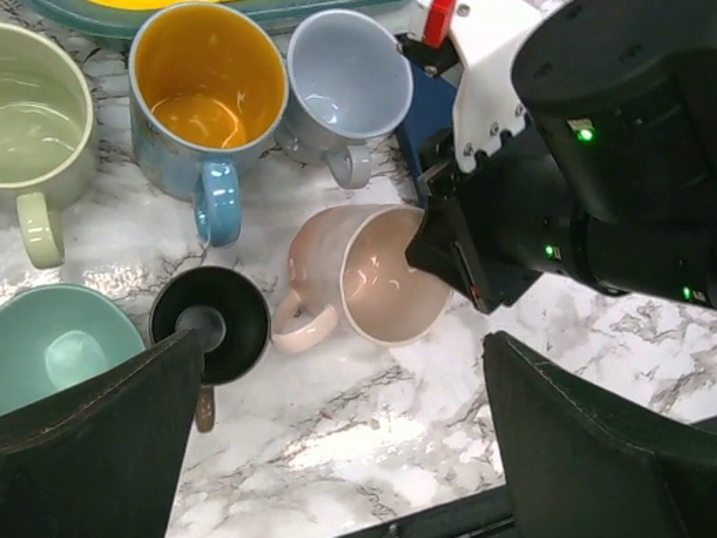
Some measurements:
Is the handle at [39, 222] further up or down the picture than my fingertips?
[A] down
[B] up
[B]
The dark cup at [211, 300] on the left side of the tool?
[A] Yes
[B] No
[A]
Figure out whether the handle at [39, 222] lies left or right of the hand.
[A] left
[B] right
[A]
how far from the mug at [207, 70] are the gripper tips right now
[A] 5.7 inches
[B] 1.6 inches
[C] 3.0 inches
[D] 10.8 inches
[D]
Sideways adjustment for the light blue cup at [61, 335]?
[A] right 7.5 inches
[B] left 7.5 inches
[B]
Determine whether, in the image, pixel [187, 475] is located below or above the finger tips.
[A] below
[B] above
[A]
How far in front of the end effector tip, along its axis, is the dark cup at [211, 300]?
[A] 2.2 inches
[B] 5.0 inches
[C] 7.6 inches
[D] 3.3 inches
[B]
